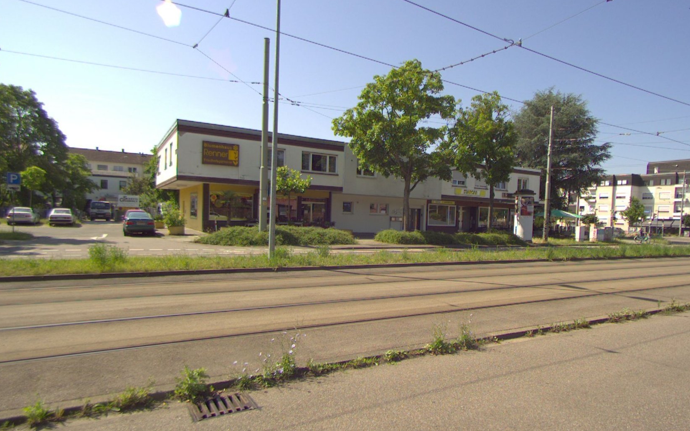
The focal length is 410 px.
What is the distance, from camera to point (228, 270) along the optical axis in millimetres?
10500

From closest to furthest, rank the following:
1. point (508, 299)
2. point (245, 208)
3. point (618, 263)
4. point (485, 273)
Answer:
point (508, 299) → point (485, 273) → point (618, 263) → point (245, 208)

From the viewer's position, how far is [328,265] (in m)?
12.0

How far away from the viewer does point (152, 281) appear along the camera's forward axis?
348 inches

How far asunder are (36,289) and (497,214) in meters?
51.4

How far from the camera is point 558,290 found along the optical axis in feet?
31.1

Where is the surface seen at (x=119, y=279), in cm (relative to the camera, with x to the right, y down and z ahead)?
(-483, 132, 886)

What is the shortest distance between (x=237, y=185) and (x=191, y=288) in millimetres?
22751

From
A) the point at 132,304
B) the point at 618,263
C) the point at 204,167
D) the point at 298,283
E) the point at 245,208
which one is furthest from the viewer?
the point at 245,208

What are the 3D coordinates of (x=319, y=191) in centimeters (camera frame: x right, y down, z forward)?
(-208, -188, 3344)

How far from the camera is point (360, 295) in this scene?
814cm

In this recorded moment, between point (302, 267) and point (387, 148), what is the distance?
1598 cm

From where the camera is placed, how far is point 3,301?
21.9 feet

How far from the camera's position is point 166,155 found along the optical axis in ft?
98.0

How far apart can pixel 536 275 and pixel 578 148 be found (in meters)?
47.3

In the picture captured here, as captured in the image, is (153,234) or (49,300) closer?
(49,300)

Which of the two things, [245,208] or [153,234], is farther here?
[245,208]

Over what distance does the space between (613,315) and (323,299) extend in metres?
5.19

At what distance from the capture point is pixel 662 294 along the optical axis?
30.4 feet

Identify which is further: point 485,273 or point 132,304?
point 485,273

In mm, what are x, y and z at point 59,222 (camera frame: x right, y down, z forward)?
(-23457, 567, 34166)

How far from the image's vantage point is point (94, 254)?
9.57 metres

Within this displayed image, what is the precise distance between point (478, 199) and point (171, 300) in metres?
39.2
